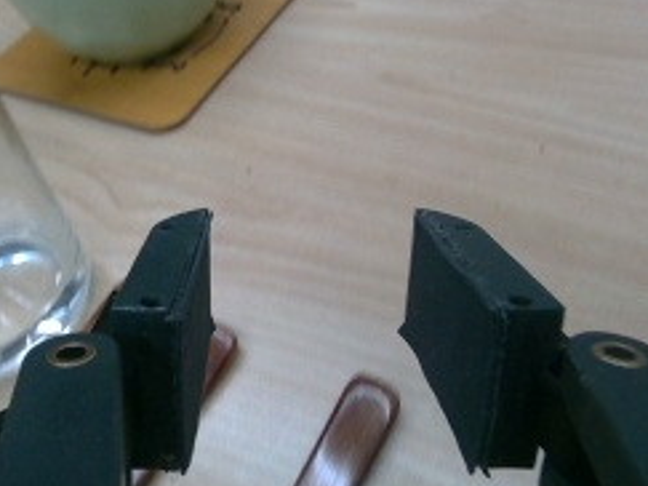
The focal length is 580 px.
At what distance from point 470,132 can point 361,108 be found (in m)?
0.047

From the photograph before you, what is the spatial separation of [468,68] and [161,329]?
223 mm

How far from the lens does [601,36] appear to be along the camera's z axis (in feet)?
0.866

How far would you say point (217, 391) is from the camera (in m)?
0.177

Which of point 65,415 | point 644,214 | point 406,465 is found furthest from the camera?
point 644,214

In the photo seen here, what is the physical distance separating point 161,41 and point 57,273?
5.28 inches

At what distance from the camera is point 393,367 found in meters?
0.177

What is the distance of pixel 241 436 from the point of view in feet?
0.551

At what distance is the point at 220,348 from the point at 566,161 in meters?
0.142

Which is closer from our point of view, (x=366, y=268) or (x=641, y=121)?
(x=366, y=268)

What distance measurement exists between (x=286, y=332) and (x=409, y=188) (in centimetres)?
7.3

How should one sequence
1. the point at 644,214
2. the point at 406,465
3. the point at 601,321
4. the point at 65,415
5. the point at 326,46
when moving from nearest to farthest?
the point at 65,415
the point at 406,465
the point at 601,321
the point at 644,214
the point at 326,46

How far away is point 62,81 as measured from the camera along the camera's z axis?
281 millimetres

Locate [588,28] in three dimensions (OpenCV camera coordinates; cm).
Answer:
(11.7, -9.7, 26.8)

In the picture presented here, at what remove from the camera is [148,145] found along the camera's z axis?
24.9 cm

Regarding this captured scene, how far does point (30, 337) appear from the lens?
0.185 metres

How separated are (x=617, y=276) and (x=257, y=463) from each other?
0.406 feet

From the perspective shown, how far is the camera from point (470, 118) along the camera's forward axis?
239 mm

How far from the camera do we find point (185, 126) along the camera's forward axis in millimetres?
254

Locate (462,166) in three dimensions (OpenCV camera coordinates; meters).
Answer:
(0.052, -0.029, 0.224)

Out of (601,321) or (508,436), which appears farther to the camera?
(601,321)

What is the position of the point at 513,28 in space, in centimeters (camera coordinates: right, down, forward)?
(8.7, -10.0, 27.4)

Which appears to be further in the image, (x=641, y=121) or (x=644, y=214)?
(x=641, y=121)
